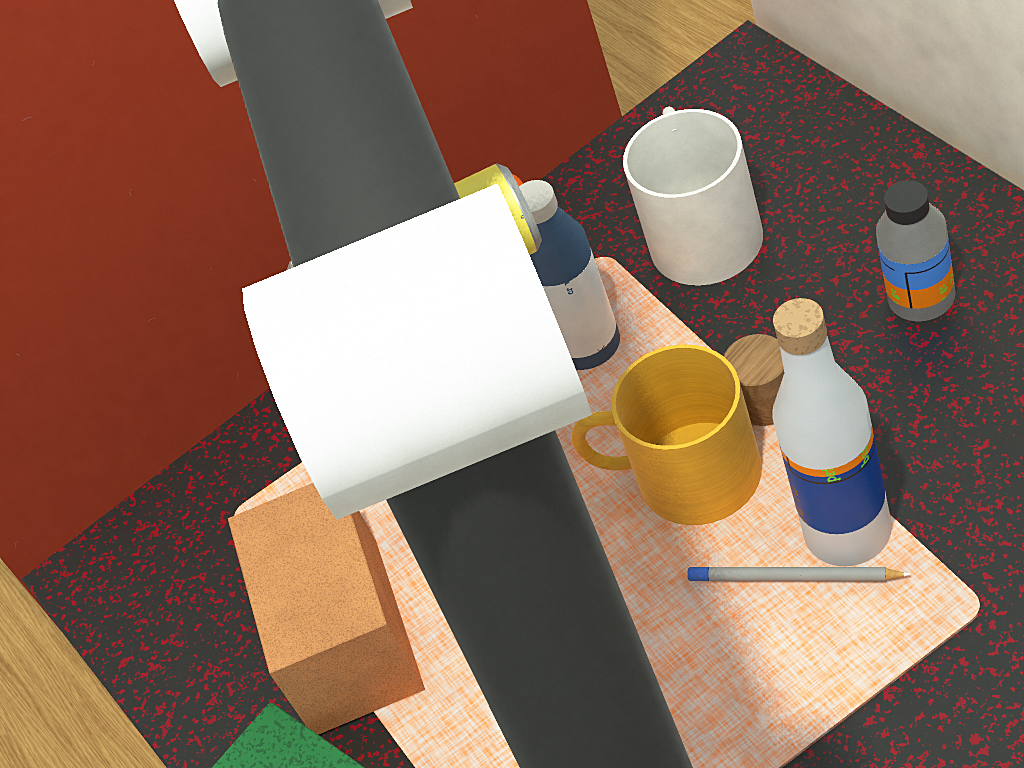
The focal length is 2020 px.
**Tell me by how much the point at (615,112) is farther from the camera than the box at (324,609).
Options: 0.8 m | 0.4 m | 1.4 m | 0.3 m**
0.8 m

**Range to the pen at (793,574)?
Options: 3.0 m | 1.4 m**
1.4 m

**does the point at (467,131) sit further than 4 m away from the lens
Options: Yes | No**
No

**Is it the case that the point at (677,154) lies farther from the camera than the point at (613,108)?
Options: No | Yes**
No

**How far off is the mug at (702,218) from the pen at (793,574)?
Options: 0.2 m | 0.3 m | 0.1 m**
0.3 m

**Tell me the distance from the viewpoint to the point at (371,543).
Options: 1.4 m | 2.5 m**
1.4 m

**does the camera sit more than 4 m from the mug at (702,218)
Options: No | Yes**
No

